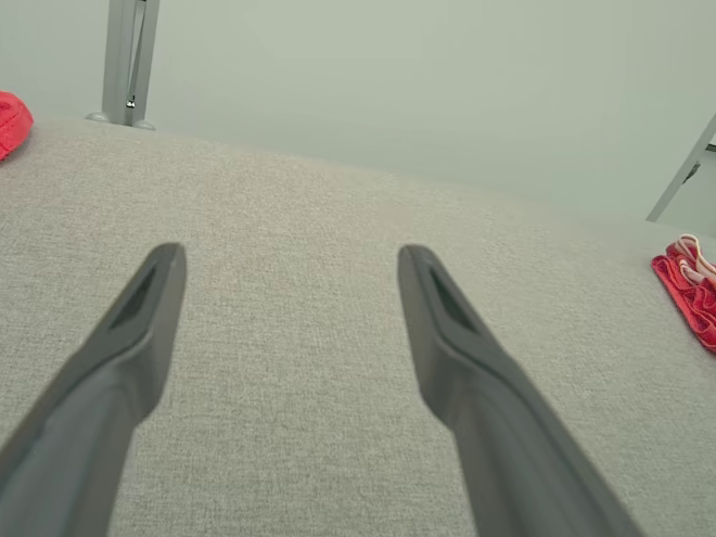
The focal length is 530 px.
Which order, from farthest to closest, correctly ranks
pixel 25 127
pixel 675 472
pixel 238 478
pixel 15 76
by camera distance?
pixel 15 76
pixel 25 127
pixel 675 472
pixel 238 478

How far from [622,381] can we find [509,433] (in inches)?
12.18

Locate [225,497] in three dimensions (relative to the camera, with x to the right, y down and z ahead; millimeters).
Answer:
(-52, 90, 207)

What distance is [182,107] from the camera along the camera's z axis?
749 millimetres

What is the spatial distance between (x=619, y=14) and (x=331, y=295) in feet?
2.418

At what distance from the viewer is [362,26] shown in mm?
734

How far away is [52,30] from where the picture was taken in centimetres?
63.2

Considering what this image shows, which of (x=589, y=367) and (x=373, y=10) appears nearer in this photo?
(x=589, y=367)

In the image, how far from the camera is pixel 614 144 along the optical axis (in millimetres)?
926

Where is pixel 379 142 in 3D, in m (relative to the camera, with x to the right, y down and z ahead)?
(0.035, -0.202, 0.843)

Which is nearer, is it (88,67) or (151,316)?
(151,316)

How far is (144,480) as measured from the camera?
0.199 metres

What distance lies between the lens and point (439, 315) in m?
0.086

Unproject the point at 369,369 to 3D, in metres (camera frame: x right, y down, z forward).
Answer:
(0.006, 0.051, 0.277)

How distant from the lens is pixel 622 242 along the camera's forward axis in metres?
0.547

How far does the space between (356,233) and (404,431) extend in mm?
160

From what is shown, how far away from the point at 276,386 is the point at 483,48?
696 millimetres

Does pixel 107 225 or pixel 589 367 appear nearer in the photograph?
pixel 107 225

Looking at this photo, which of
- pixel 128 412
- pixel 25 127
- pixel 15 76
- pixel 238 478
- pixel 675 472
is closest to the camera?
pixel 128 412

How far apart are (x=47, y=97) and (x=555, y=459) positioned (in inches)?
31.91

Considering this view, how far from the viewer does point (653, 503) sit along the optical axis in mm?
284

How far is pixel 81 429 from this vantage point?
6.1 centimetres

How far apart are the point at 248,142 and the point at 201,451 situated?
0.653 metres
